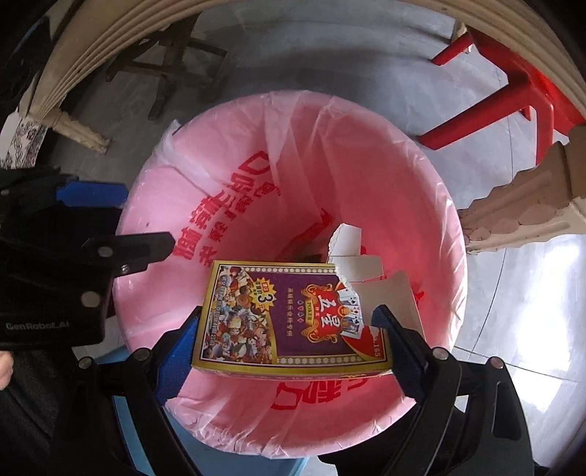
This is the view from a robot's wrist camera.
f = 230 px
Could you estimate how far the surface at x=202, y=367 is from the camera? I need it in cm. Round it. Approx. 8 centimeters.
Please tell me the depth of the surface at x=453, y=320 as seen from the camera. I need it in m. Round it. Approx. 0.09 meters.
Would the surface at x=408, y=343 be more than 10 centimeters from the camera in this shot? No.
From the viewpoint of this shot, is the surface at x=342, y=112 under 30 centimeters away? Yes.
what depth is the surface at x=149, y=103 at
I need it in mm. Approx. 555 millimeters.
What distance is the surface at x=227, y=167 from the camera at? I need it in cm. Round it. Approx. 20 centimeters.
